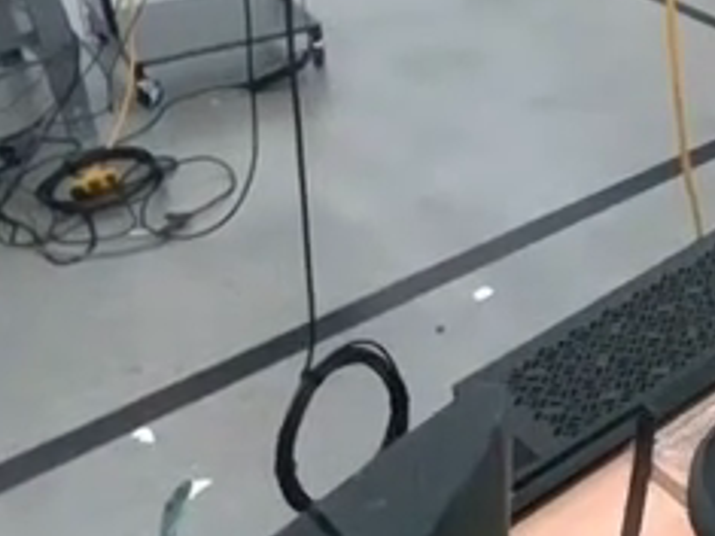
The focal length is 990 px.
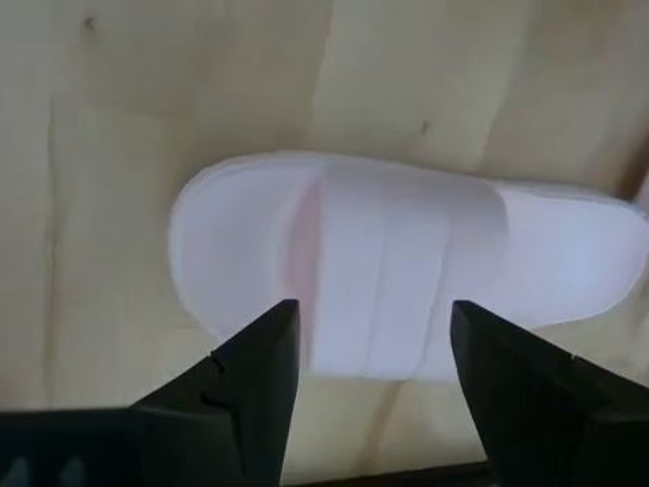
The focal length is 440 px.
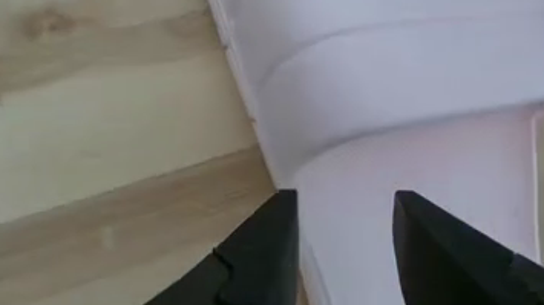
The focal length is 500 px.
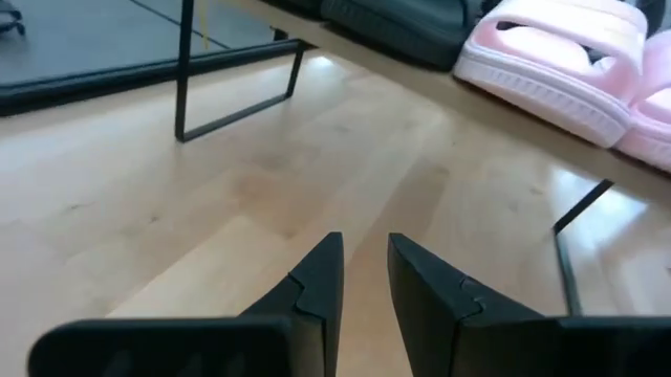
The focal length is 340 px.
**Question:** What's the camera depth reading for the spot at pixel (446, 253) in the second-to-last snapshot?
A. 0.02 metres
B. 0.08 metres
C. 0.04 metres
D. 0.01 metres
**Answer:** B.

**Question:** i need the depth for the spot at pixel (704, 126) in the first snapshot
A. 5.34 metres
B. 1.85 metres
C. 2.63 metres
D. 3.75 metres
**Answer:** C.

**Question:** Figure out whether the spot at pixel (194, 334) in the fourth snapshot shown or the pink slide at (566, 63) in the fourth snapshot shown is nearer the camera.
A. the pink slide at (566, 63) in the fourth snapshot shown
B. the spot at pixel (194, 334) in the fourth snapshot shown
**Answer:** B.

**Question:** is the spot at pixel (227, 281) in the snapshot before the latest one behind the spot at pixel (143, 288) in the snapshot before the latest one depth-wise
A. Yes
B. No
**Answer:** B.

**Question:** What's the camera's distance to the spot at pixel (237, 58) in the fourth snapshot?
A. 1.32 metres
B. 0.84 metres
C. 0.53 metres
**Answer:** C.

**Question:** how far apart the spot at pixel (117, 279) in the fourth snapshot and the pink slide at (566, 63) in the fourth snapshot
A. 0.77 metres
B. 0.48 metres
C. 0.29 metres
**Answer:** C.

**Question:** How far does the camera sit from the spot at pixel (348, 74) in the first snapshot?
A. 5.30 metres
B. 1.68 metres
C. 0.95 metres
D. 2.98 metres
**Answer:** D.

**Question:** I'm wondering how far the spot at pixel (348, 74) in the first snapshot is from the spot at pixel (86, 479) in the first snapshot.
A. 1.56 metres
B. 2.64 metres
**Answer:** A.

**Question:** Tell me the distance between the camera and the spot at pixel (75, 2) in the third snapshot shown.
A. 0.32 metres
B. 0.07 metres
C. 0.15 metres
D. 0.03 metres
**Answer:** C.

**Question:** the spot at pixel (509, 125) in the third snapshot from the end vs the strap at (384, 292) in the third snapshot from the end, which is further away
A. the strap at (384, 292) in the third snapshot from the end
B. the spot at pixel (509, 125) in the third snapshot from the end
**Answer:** B.

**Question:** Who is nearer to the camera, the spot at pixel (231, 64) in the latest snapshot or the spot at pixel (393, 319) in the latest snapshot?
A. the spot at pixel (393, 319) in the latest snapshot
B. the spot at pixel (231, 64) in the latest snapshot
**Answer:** A.

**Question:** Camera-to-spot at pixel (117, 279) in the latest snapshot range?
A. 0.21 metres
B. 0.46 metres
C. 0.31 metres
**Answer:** A.

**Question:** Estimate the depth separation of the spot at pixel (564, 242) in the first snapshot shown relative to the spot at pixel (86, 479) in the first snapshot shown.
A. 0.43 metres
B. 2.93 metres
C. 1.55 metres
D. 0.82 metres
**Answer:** A.

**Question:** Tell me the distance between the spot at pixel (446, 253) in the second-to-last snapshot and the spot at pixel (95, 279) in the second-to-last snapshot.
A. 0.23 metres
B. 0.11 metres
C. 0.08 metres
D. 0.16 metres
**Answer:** B.

